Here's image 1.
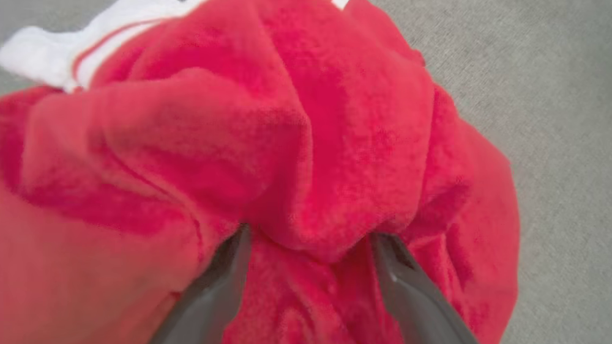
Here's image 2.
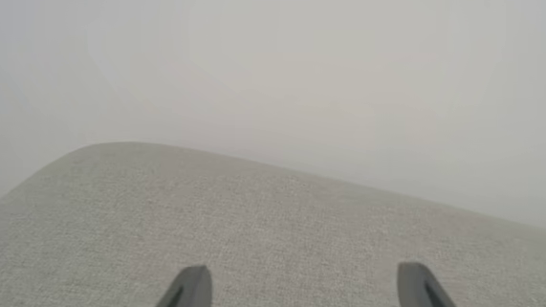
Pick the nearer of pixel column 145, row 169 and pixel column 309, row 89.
pixel column 145, row 169

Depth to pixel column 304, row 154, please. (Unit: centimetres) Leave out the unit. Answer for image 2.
64.8

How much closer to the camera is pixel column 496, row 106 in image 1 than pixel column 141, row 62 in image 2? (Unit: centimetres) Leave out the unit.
46.0

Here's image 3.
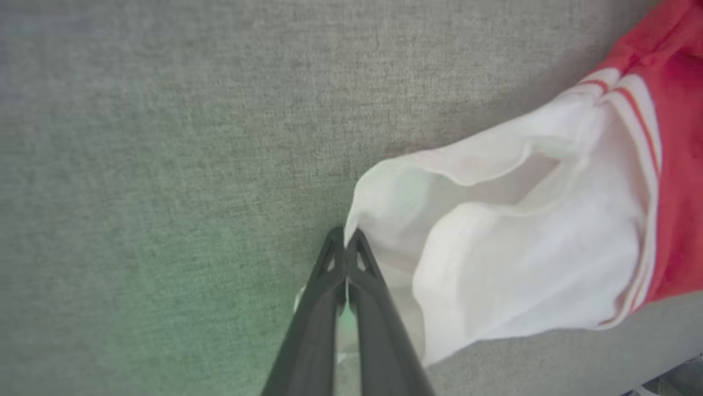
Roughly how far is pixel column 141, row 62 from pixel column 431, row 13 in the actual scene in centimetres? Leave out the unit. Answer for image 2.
36.2

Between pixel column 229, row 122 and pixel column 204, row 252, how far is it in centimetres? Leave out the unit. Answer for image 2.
30.7

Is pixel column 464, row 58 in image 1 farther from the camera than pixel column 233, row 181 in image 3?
yes

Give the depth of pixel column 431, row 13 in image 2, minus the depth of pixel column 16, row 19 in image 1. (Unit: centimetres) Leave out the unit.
37.4

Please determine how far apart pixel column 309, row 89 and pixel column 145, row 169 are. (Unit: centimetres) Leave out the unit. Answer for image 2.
23.8

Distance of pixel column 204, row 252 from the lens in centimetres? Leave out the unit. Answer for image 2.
35.9

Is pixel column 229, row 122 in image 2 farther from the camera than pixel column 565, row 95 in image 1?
yes

